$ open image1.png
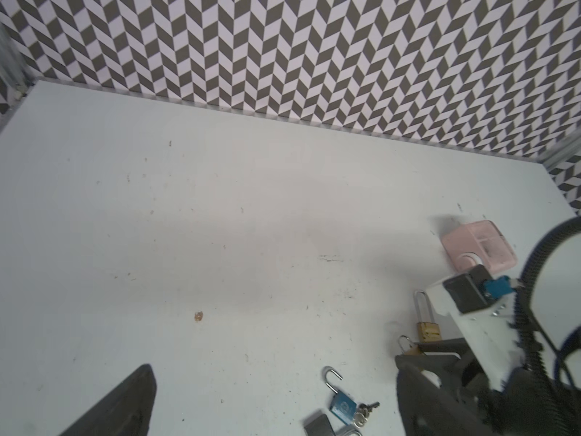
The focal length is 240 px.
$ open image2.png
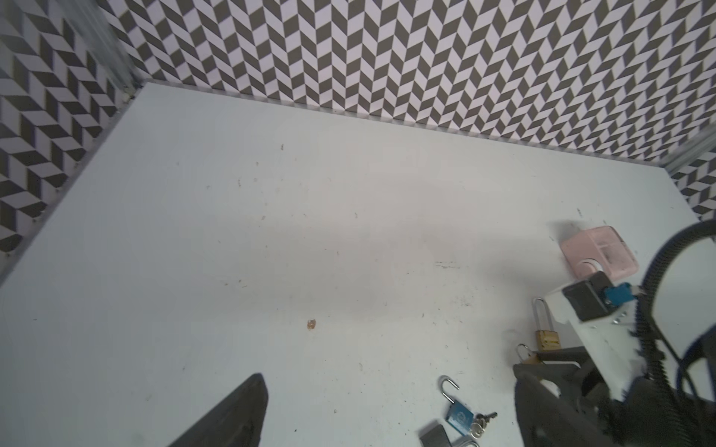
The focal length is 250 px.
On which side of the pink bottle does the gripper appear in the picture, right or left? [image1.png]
left
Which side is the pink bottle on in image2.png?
right
